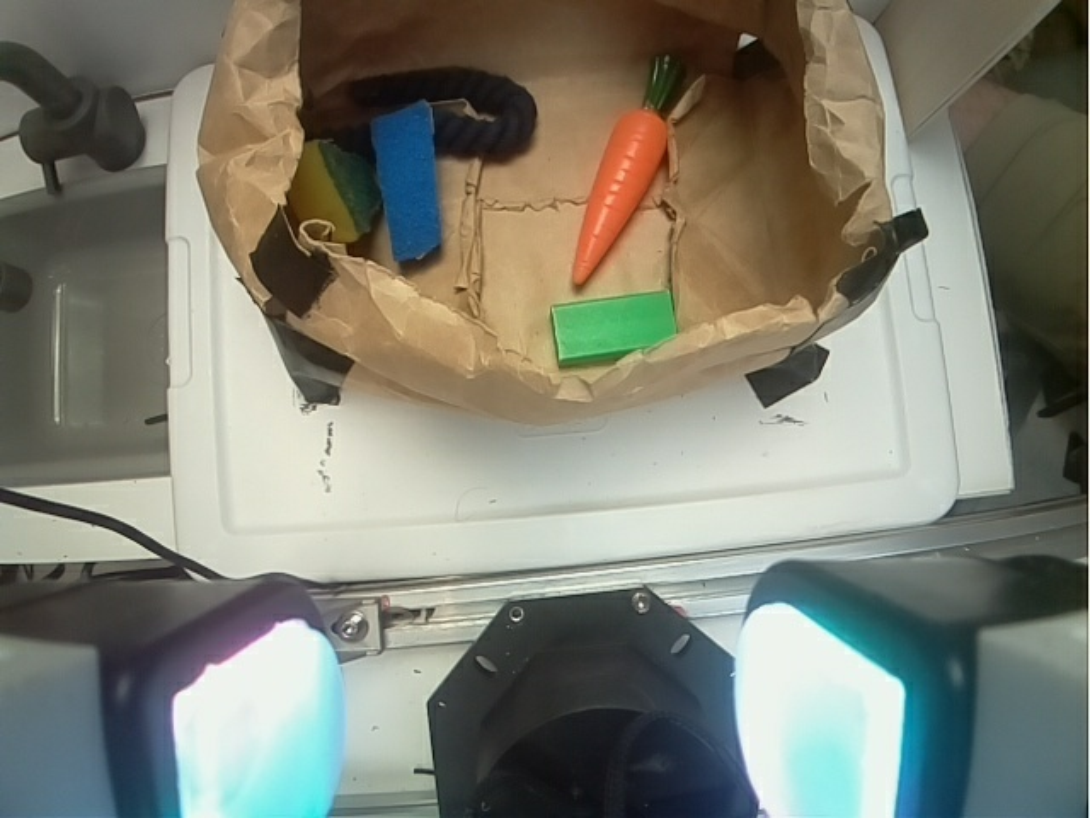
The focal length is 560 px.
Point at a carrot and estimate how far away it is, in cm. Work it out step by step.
Position in the image: (634, 154)
Opposite edges: (577, 285), (674, 58)
Span in pixels = √((674 − 577)² + (285 − 58)²) = 247 px
Physical span ≈ 13.2 cm
Distance from the camera = focal length × physical span / span in pixels = 560 × 13.2 / 247 = 29.9 cm
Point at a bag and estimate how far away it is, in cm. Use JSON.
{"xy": [758, 222], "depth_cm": 29.0}
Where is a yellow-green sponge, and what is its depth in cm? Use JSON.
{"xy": [334, 188], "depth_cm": 24.9}
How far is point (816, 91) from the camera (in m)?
0.20
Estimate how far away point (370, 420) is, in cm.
29.8
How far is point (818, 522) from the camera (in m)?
0.29
